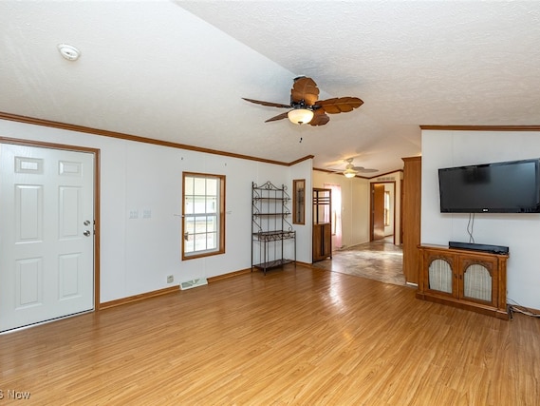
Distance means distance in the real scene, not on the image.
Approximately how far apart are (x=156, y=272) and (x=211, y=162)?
2.01 meters

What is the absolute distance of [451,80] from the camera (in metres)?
2.33

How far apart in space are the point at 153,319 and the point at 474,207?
428cm

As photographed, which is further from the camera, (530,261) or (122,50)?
(530,261)

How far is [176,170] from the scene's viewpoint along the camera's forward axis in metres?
4.30

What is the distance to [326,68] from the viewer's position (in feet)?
8.19

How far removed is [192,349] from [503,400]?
2.51 metres

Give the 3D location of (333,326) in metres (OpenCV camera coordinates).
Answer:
(0.73, 1.40, 3.00)

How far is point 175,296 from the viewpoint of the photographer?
4.05m

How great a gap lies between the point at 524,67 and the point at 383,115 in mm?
1719

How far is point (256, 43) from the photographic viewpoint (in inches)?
86.5

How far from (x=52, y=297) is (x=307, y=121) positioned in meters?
3.53

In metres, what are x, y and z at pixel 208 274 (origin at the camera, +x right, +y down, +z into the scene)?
(-1.08, 1.25, 4.73)

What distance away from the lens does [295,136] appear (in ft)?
15.3

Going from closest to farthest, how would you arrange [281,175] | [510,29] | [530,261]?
[510,29]
[530,261]
[281,175]

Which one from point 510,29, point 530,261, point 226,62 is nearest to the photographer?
point 510,29

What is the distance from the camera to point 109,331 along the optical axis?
2.97 meters

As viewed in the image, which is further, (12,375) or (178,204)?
(178,204)

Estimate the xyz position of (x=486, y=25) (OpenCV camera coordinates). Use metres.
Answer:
(1.33, -1.09, 1.58)

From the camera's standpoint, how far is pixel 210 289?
436 centimetres

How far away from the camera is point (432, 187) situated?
395 centimetres

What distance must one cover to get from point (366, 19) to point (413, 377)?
2.67 metres
